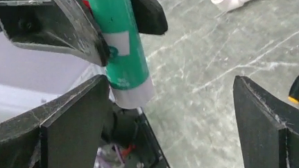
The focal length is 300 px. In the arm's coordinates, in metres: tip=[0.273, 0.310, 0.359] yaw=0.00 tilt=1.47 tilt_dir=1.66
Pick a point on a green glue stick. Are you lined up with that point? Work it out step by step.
Green glue stick: pixel (116, 31)
Going straight down, the gripper lands at: (171, 81)
Offset right in the picture ≈ 0.007 m (as if seen from straight overhead; perspective puts the point's pixel left of the landing spot)
Offset up in the picture ≈ 0.003 m
Picture right, in the arm's axes = (cos(yaw), sin(yaw)) = (cos(0.00), sin(0.00)) = (1.000, 0.000)
Picture up, in the arm's axes = (-sin(yaw), cos(yaw)) = (0.000, 1.000)
Move = offset right × picture right + offset up × picture up = 0.007 × (1.000, 0.000) + 0.003 × (0.000, 1.000) = (0.007, 0.003) m
Goal = tip + move = (0.273, 0.310) + (0.007, 0.003) = (0.280, 0.313) m
Distance to move = √(0.007² + 0.003²) = 0.008 m
Lined up (within 0.02 m)? 0.008 < 0.02, so yes
